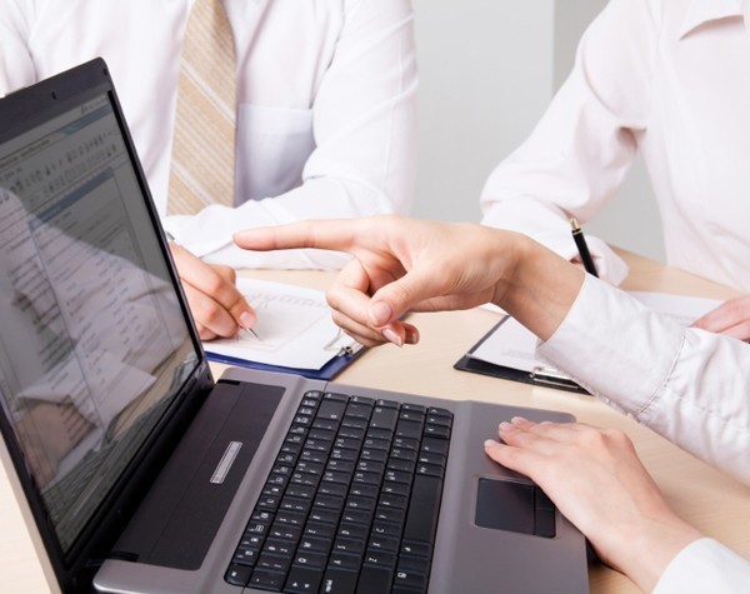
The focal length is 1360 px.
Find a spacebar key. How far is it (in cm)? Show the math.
Position in the image: (424, 510)
Endpoints: (418, 542), (429, 477)
Span in the image = sqrt((429 - 418)**2 + (542 - 477)**2) = 66 px
Actual span ~ 6.0 cm
Distance from the camera = focal length * actual span / span in the image = 1360 * 6.0 / 66 = 123.6 cm
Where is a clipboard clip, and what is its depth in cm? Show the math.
Position in the image: (553, 378)
Endpoints: (530, 373), (580, 387)
Span in the image = sqrt((580 - 530)**2 + (387 - 373)**2) = 52 px
Actual span ~ 5.8 cm
Distance from the camera = focal length * actual span / span in the image = 1360 * 5.8 / 52 = 151.7 cm
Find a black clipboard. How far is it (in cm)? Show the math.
Position in the image: (515, 373)
Endpoints: (461, 357), (590, 394)
Span in the image = sqrt((590 - 461)**2 + (394 - 357)**2) = 134 px
Actual span ~ 15.0 cm
Distance from the camera = focal length * actual span / span in the image = 1360 * 15.0 / 134 = 152.2 cm
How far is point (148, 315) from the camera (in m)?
1.310
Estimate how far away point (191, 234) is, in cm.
188.6
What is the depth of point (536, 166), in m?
2.004
